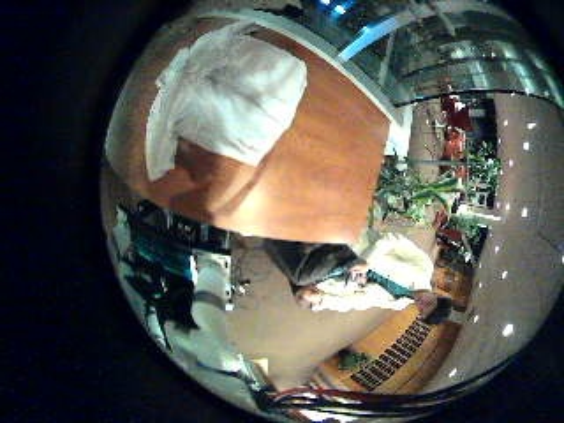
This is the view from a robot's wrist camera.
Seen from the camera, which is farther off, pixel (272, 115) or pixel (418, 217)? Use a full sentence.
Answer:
Of pixel (272, 115) and pixel (418, 217), the one farther from the camera is pixel (418, 217).
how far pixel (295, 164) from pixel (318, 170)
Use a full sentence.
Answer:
Pixel (295, 164) and pixel (318, 170) sit about 7.4 centimeters from each other.
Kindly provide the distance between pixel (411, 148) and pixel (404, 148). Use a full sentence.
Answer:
Measured point to point, pixel (411, 148) and pixel (404, 148) are 145.0 centimeters apart.
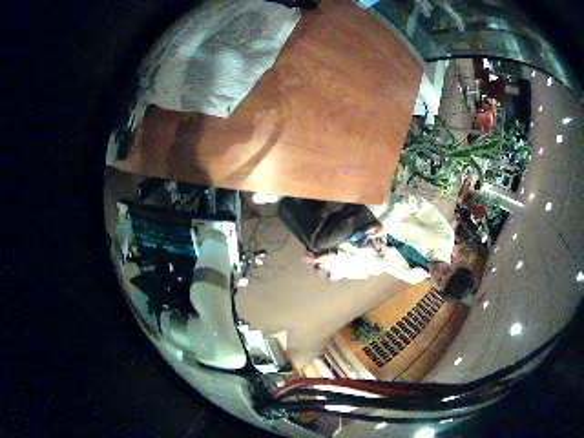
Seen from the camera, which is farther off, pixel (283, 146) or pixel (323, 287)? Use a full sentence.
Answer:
Of pixel (283, 146) and pixel (323, 287), the one farther from the camera is pixel (323, 287).
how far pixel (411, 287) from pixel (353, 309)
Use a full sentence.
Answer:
Pixel (411, 287) and pixel (353, 309) sit about 245.2 centimeters from each other.
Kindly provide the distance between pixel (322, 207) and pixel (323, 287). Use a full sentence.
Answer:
Measured point to point, pixel (322, 207) and pixel (323, 287) are 140.2 centimeters apart.
